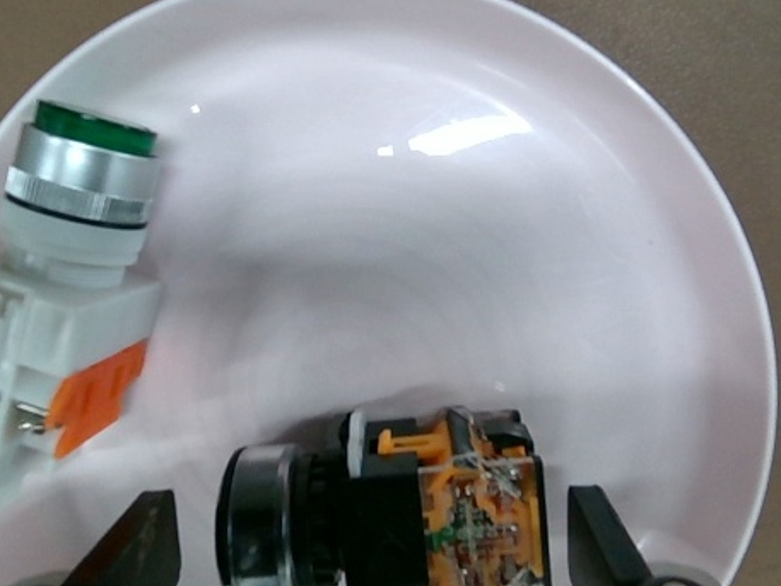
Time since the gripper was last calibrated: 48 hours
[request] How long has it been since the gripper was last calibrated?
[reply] It has been 48 hours since the gripper was last calibrated.
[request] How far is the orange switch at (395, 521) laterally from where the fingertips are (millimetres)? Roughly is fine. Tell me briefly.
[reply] Estimate: 6 mm to the right.
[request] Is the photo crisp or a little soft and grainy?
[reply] A little soft and grainy
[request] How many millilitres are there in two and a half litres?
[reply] There are 2,500 millilitres in two and a half litres.
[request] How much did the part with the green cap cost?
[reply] Can't tell from the photo
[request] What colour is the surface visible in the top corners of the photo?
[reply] Brown
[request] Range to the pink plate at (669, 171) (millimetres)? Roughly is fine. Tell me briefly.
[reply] 137 mm from the camera.
